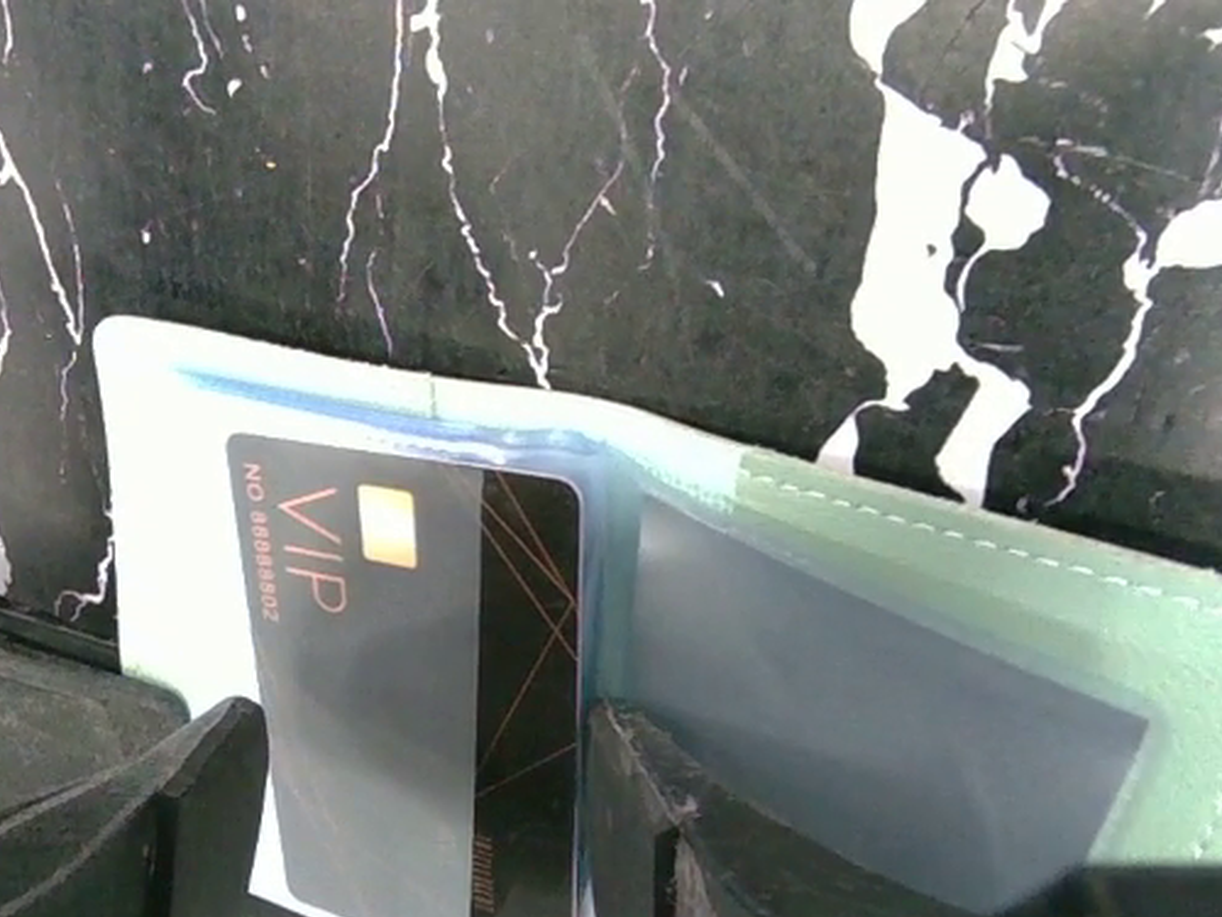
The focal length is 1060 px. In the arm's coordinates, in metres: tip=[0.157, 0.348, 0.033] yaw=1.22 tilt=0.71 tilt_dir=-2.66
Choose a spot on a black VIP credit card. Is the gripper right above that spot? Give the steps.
Black VIP credit card: pixel (409, 556)
Spot straight below the gripper: (435, 709)
Error right in the picture ≈ -0.003 m
Error up in the picture ≈ 0.023 m
Picture right, in the arm's axes = (cos(yaw), sin(yaw)) = (cos(1.22), sin(1.22)) = (0.344, 0.939)
Picture up, in the arm's axes = (-sin(yaw), cos(yaw)) = (-0.939, 0.344)
Move = error right × picture right + error up × picture up = -0.003 × (0.344, 0.939) + 0.023 × (-0.939, 0.344) = (-0.023, 0.005) m
Target = tip + move = (0.157, 0.348) + (-0.023, 0.005) = (0.134, 0.353) m
Length of the move = √((-0.023)² + 0.005²) = 0.024 m
Lined up (within 0.02 m)? 0.024 ≥ 0.02, so no
